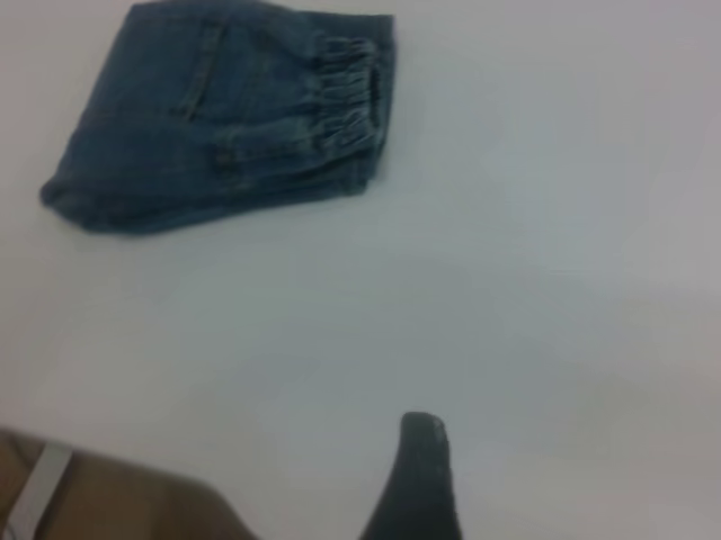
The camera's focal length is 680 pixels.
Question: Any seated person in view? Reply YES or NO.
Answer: NO

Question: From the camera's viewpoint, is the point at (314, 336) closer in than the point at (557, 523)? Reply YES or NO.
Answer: NO

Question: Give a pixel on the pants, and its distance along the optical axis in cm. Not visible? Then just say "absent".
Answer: (215, 113), 56 centimetres

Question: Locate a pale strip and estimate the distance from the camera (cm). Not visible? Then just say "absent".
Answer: (39, 492), 44 centimetres

